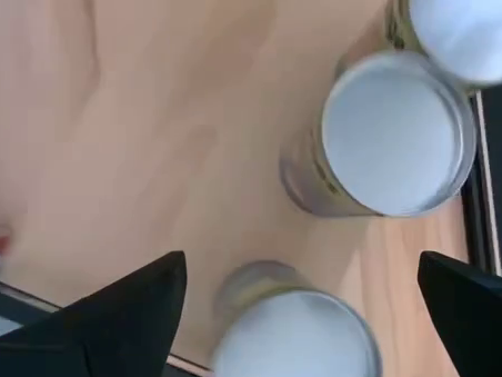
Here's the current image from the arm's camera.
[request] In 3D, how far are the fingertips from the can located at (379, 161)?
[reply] Around 67 millimeters to the can located at (379, 161).
